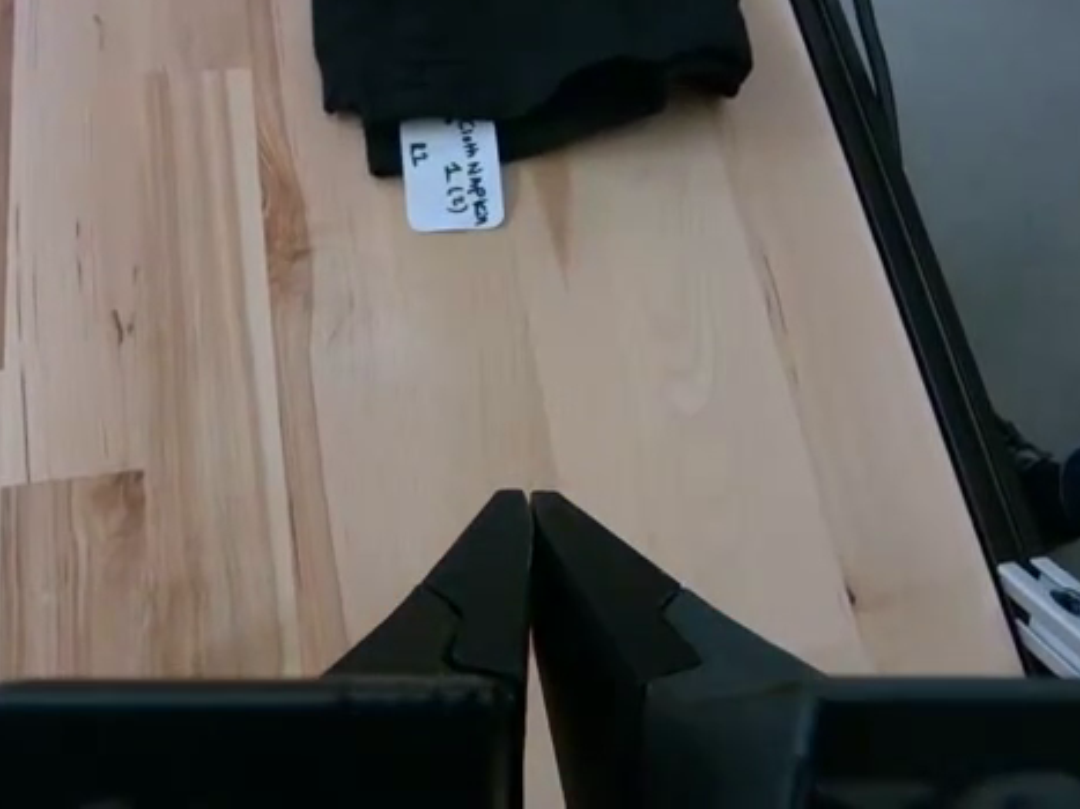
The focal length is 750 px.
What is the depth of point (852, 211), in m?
0.287
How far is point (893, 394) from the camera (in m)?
0.265
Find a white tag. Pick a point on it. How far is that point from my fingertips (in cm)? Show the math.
Where the fingertips would meet: at (541, 531), depth ≈ 11.0 cm
White tag: at (449, 146), depth ≈ 27.6 cm
Ahead = object depth - fingertip depth = 27.6 - 11.0 = 16.6 cm
Right of the fingertips ≈ -1.8 cm
Down from the fingertips ≈ -11.2 cm
Straight-line distance = sqrt(ahead^2 + right^2 + down^2) = sqrt(16.6^2 + (-1.8)^2 + (-11.2)^2) = 20.1 cm
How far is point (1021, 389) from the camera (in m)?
1.191
